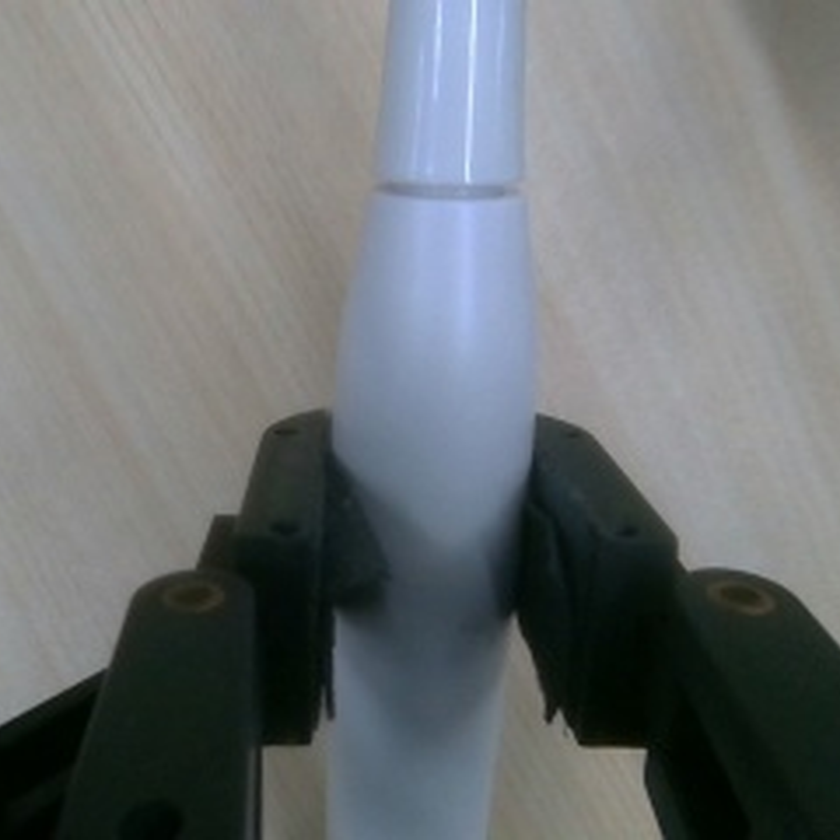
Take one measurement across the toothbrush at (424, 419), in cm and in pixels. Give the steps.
Real span ~ 2.2 cm
Opposite edges: (334, 419), (533, 421)
Span in the image = sqrt((533 - 334)**2 + (421 - 419)**2) = 199 px
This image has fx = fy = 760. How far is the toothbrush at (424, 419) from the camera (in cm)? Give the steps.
Distance = focal length * real span / span in the image = 760 * 2.2 / 199 = 8.4 cm
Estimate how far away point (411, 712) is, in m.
0.094
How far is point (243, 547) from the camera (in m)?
0.073
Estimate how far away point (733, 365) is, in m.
0.141
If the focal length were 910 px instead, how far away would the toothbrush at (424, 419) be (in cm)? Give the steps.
Distance = focal length * real span / span in the image = 910 * 2.2 / 199 = 10.1 cm
